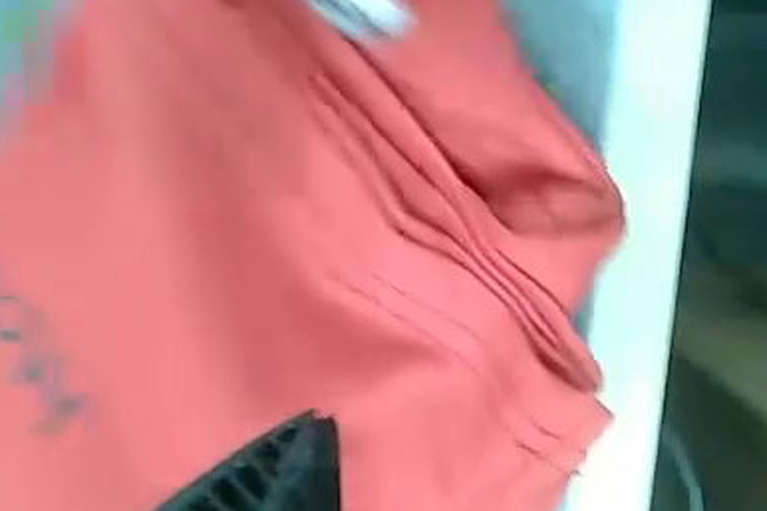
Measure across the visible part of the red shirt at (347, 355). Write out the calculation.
Real span: about 15.4 cm
Opposite edges: (10, 108), (555, 507)
Apparent span = sqrt((555 - 10)^2 + (507 - 108)^2) = 675 px
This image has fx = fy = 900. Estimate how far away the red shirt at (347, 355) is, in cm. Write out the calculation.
Distance = focal length * real span / apparent span = 900 * 15.4 / 675 = 20.5 cm
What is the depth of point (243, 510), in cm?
11.3
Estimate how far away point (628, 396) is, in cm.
23.0
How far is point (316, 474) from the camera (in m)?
0.125
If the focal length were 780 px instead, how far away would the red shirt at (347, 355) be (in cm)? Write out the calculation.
Distance = focal length * real span / apparent span = 780 * 15.4 / 675 = 17.8 cm
